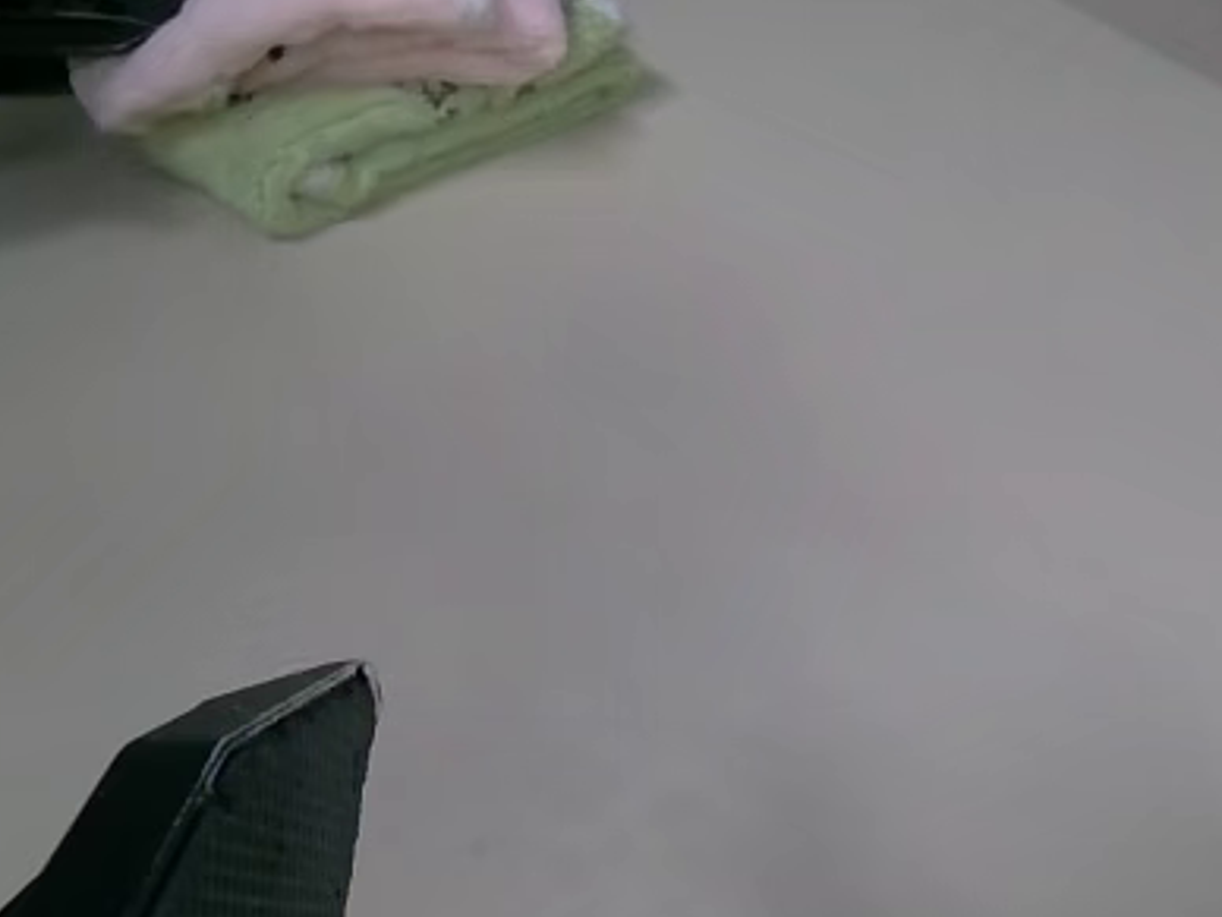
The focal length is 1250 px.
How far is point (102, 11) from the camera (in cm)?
36.8
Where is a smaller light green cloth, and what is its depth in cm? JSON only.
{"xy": [303, 165], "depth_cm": 38.0}
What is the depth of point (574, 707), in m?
0.27
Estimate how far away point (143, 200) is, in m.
0.40
